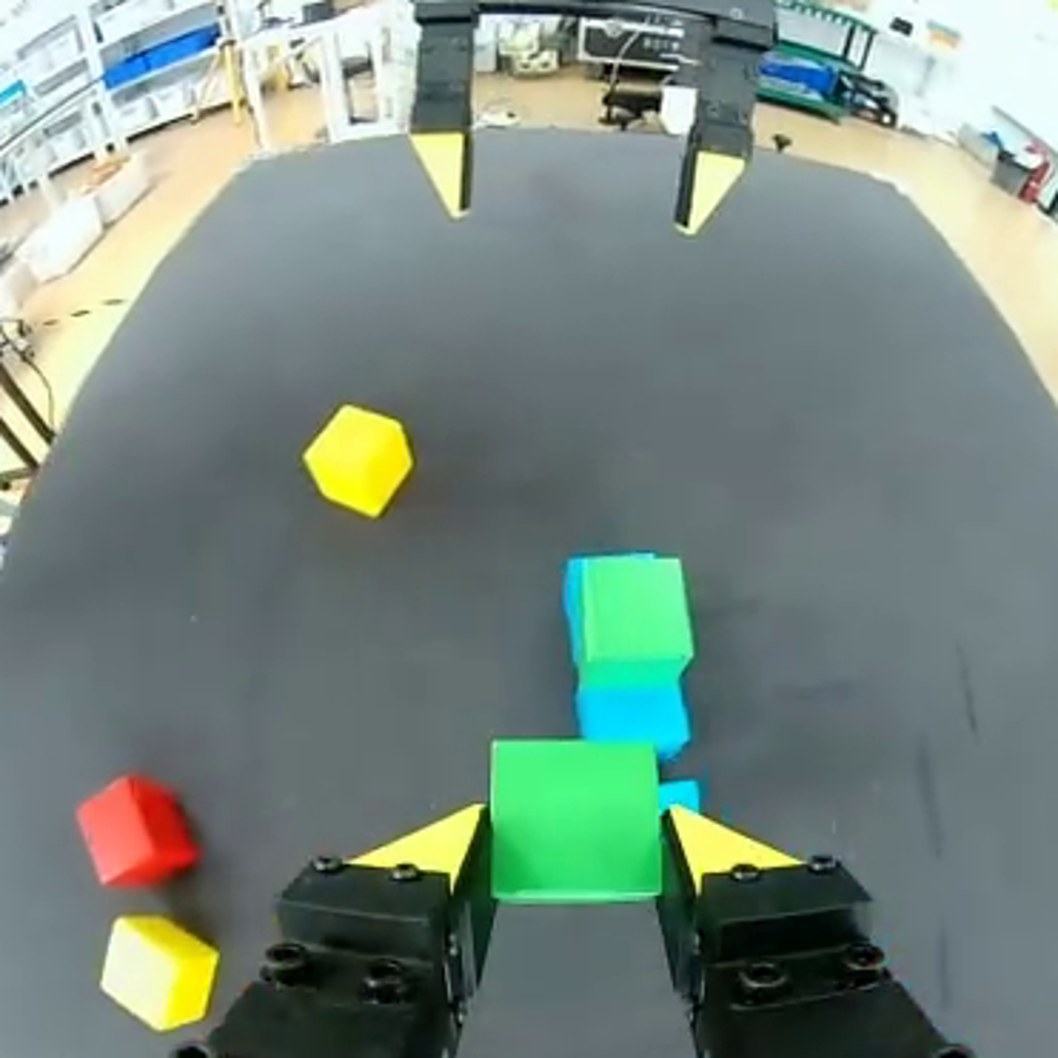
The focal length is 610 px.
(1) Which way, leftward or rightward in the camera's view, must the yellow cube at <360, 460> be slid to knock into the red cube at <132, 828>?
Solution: leftward
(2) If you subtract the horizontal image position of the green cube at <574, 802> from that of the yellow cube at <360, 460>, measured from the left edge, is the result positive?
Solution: no
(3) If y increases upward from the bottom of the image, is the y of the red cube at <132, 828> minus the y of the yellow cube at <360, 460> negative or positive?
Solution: negative
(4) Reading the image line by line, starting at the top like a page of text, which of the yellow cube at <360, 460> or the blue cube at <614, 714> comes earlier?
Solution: the yellow cube
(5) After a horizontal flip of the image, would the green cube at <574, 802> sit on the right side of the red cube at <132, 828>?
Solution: no
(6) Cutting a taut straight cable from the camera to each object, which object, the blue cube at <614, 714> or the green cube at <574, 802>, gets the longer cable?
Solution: the blue cube
